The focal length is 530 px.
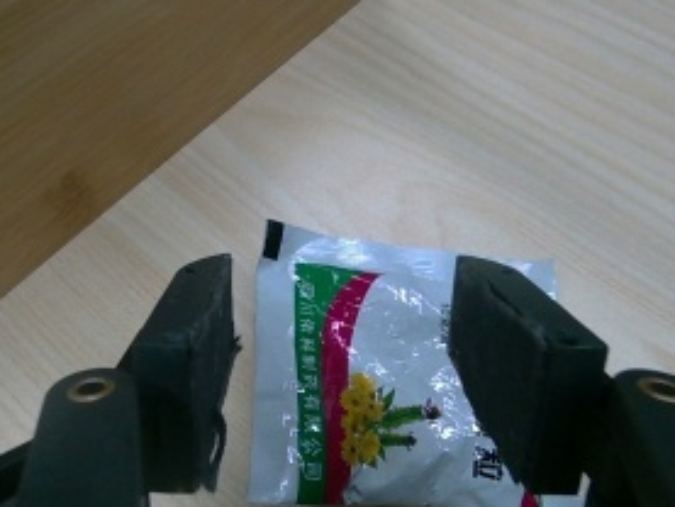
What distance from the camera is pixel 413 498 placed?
0.400 feet

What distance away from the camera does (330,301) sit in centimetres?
13.8

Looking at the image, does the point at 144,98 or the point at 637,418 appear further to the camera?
the point at 144,98

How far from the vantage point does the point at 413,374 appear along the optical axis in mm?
131

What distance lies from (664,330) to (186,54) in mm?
154

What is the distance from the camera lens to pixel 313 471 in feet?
0.396

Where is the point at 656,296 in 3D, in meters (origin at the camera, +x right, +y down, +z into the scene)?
(0.092, 0.012, 0.161)

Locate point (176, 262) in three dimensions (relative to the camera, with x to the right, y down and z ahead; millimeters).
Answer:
(-47, 2, 150)

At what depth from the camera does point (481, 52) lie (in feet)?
0.654

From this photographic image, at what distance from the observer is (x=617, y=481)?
0.215 feet

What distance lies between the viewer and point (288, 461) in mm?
122

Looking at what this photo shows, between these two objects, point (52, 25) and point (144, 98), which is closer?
point (52, 25)

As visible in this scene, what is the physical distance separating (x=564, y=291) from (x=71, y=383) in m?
0.136

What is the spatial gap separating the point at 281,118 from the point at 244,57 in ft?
0.074

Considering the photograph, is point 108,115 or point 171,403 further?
point 108,115

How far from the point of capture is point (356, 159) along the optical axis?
0.172 meters

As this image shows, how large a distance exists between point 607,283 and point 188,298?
130mm

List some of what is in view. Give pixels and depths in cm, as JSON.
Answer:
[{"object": "tea sachet", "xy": [391, 371], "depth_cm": 13.1}]
